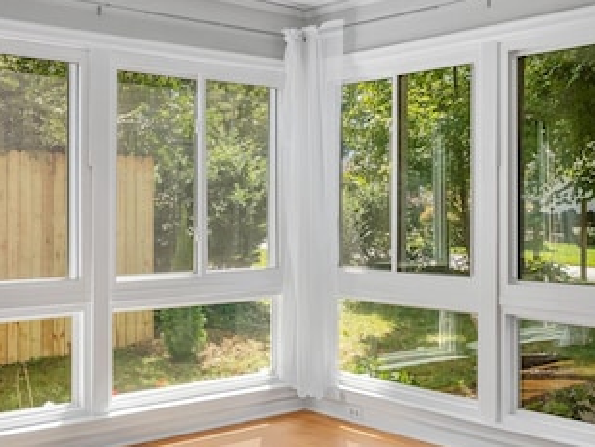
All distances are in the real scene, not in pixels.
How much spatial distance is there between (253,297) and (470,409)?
1.48m

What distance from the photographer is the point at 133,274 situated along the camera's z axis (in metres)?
4.75

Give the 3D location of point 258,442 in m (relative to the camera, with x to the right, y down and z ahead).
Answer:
(-0.21, 1.21, 4.73)

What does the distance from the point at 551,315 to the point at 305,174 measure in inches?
69.7

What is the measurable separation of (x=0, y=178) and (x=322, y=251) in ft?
6.41

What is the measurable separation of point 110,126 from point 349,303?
1.81m

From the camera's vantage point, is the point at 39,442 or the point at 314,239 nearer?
the point at 39,442

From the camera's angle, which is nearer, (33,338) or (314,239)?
(33,338)

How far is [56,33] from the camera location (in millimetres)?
4358

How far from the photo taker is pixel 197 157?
5.01m

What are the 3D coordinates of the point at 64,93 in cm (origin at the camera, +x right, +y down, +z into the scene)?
(-123, -68, 449)

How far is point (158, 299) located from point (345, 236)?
123 cm

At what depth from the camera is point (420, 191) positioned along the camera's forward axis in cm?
490

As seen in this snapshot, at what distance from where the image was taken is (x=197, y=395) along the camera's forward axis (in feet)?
16.5

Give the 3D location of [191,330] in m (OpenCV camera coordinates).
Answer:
(-0.63, 0.63, 5.05)

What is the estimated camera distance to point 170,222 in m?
4.90

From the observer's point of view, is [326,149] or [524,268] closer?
[524,268]

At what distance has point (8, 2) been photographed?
4.20m

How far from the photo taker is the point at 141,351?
4.83 meters

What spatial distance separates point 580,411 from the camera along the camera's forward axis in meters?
4.20

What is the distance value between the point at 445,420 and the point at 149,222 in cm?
198
